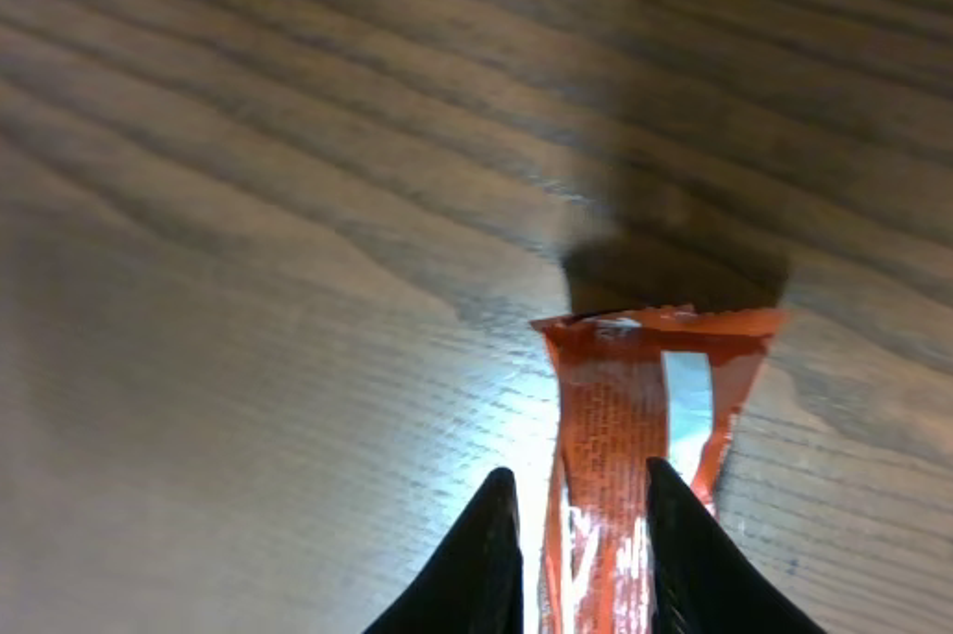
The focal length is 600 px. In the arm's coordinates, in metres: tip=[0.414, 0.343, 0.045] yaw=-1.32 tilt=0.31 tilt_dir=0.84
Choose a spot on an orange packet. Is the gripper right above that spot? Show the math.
Orange packet: pixel (626, 394)
Going straight down, the gripper lands at: (584, 462)
Gap right in the picture ≈ 0.008 m
Gap up in the picture ≈ 0.014 m
Picture right, in the arm's axes = (cos(yaw), sin(yaw)) = (cos(-1.32), sin(-1.32)) = (0.248, -0.969)
Picture up, in the arm's axes = (-sin(yaw), cos(yaw)) = (0.969, 0.248)
Move = gap right × picture right + gap up × picture up = 0.008 × (0.248, -0.969) + 0.014 × (0.969, 0.248) = (0.016, -0.004) m
Goal = tip + move = (0.414, 0.343) + (0.016, -0.004) = (0.430, 0.339) m
Distance to move = √(0.016² + (-0.004)²) = 0.016 m
Lined up (within 0.02 m)? 0.016 < 0.02, so yes
